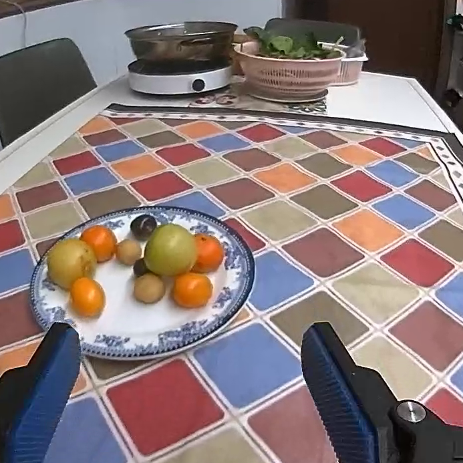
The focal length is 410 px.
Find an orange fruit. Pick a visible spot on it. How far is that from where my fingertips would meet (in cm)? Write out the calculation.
Where the fingertips would meet: pixel (194, 331), depth: about 12.9 cm
Orange fruit: pixel (85, 295), depth: about 35.0 cm
Ahead = object depth - fingertip depth = 35.0 - 12.9 = 22.1 cm
Right of the fingertips: about -9.3 cm
Down from the fingertips: about 3.2 cm
Total distance = sqrt(ahead^2 + right^2 + down^2) = sqrt(22.1^2 + (-9.3)^2 + 3.2^2) = 24.2 cm
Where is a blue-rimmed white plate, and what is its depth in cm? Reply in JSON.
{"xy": [130, 329], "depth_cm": 34.4}
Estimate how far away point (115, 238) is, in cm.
42.4
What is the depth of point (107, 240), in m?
0.415
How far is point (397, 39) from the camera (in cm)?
206.3
